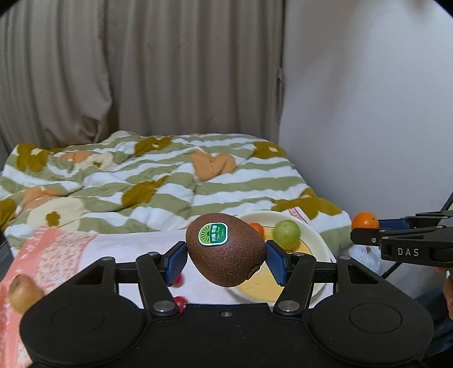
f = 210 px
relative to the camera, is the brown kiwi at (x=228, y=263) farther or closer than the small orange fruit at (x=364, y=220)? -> Closer
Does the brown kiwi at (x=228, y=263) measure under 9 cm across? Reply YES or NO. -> YES
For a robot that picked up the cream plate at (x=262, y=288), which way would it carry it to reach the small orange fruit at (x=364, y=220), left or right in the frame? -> Right
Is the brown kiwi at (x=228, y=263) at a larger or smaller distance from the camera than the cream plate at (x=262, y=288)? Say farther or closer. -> Closer
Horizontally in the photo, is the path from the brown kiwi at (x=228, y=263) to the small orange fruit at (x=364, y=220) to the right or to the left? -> Right
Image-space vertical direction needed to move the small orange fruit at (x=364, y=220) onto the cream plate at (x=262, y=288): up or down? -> Down
